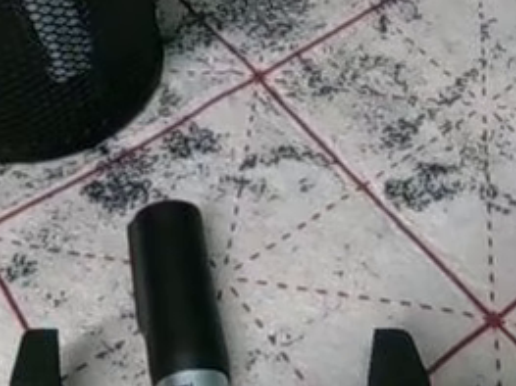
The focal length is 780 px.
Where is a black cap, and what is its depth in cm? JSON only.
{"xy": [177, 310], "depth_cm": 18.4}
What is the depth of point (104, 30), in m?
0.210
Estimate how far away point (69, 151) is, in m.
0.232
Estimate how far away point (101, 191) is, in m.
0.225
